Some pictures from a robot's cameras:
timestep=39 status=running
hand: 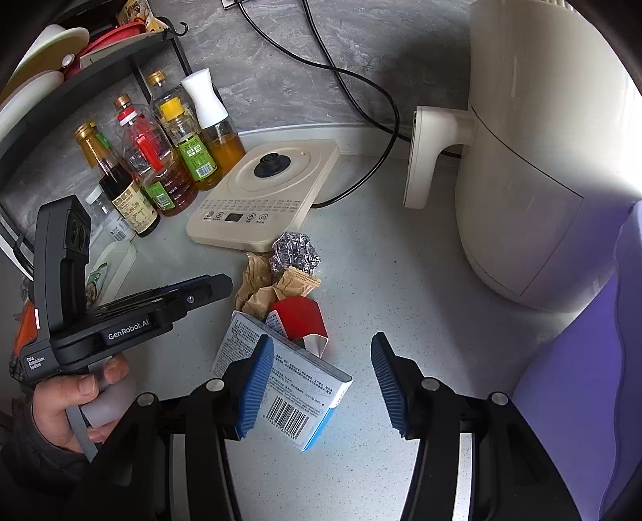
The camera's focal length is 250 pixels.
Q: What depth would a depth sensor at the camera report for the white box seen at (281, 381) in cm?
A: ~15.8 centimeters.
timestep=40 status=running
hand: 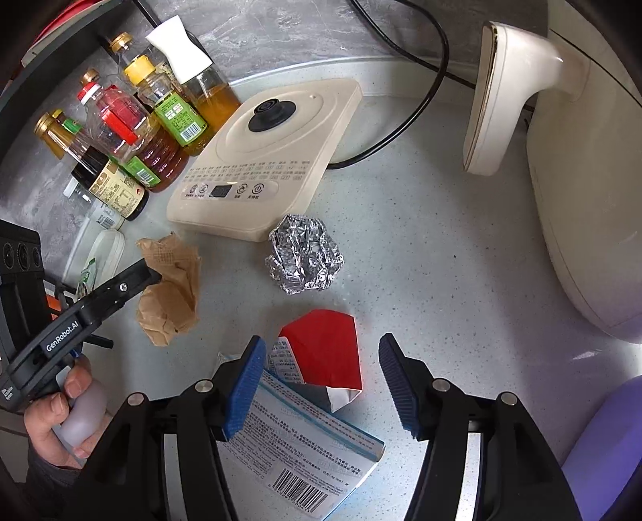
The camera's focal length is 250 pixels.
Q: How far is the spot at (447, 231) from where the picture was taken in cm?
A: ~15.2 centimeters.
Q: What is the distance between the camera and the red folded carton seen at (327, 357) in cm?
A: ~12.2 centimeters.
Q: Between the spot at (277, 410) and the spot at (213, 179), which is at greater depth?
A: The spot at (213, 179).
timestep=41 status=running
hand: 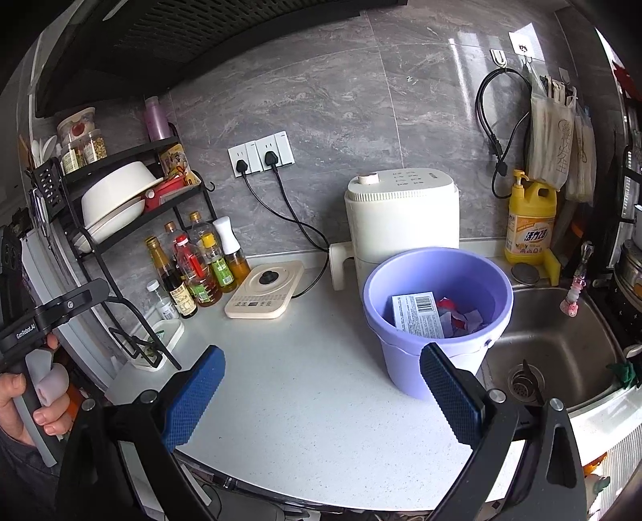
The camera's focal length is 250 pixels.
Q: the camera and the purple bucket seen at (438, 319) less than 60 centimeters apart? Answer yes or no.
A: Yes.
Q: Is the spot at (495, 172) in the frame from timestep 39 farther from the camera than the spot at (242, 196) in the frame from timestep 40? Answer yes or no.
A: No.
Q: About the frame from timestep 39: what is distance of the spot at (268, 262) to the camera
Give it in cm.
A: ~24.5 centimeters.
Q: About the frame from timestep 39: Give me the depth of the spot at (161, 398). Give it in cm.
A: ~19.9 centimeters.
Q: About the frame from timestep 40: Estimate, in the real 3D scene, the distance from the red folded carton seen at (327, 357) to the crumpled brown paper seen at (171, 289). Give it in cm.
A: ~10.0 centimeters.
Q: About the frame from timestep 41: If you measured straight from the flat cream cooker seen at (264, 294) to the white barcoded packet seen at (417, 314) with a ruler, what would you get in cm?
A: ~40.0 centimeters.
